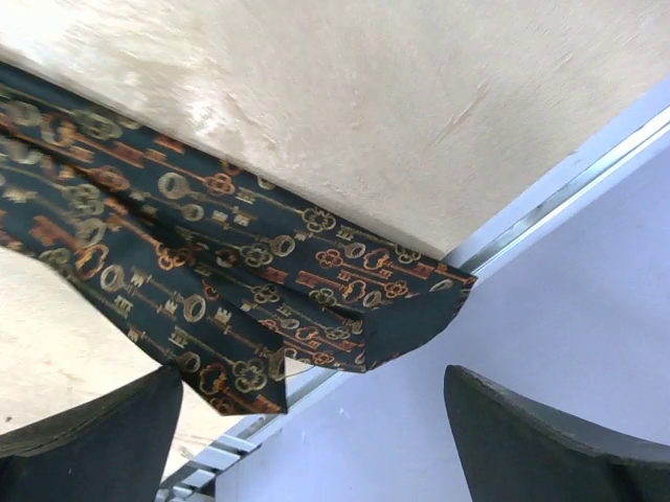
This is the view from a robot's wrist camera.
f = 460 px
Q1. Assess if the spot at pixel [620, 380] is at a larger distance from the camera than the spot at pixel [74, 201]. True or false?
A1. true

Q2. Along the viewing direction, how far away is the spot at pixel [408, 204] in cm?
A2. 17.4 centimeters

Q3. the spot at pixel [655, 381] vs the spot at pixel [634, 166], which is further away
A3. the spot at pixel [634, 166]

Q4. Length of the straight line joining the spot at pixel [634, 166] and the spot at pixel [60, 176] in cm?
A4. 22.7 centimeters

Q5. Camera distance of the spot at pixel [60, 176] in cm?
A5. 14.5 centimeters

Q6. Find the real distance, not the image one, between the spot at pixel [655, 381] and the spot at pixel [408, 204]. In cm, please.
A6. 10.8 centimeters

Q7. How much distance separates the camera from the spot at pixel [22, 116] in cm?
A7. 13.2 centimeters

